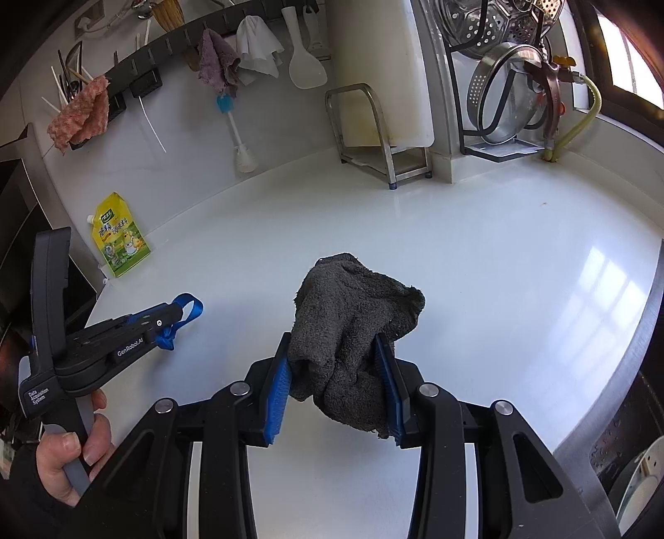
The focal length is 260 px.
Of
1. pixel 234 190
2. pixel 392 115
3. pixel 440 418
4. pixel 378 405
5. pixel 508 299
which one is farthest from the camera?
pixel 234 190

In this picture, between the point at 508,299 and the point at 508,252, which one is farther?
the point at 508,252

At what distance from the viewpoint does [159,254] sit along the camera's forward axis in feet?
1.489

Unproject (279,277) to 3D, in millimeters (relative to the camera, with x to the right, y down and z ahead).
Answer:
(-59, -6, 275)

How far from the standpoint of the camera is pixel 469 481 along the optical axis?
0.095 meters

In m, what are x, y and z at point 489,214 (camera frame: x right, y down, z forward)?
(0.193, -0.085, 0.266)

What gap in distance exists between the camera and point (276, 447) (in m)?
0.141

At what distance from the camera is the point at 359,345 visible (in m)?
0.106

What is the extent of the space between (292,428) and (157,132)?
566 mm

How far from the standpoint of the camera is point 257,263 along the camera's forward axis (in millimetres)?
308

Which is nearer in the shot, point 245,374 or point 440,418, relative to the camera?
point 440,418

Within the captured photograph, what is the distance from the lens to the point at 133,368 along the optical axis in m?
0.224

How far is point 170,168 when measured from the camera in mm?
418

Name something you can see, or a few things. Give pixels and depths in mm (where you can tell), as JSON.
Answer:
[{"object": "grey cloth", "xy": [353, 323], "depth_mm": 113}, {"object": "strap", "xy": [182, 314]}]

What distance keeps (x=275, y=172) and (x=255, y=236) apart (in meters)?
0.216

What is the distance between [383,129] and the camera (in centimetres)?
30.0

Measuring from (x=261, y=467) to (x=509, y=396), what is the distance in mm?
169

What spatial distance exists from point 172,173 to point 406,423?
58.1cm
